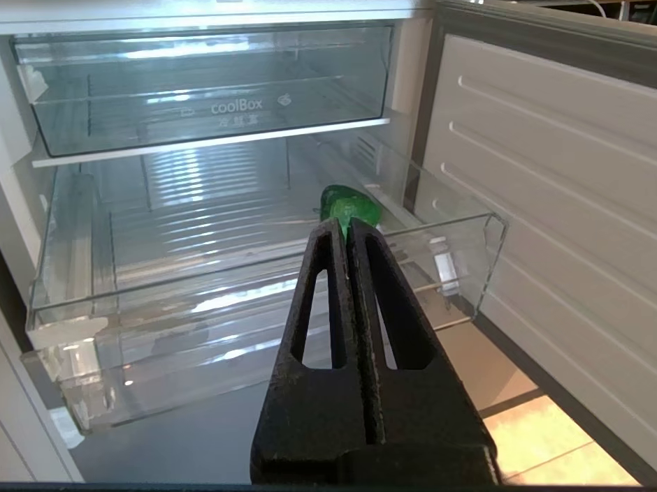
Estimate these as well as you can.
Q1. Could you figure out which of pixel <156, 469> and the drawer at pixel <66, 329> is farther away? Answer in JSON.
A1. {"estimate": "pixel <156, 469>"}

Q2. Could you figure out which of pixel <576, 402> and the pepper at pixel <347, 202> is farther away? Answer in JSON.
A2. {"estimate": "pepper at pixel <347, 202>"}

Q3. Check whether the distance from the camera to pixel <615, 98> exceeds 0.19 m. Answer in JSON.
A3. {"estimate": true}

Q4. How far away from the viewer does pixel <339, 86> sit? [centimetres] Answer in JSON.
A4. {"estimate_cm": 60.5}

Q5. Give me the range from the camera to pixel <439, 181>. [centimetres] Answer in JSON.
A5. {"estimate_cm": 58.2}

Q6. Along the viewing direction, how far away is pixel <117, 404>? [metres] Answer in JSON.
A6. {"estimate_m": 0.383}

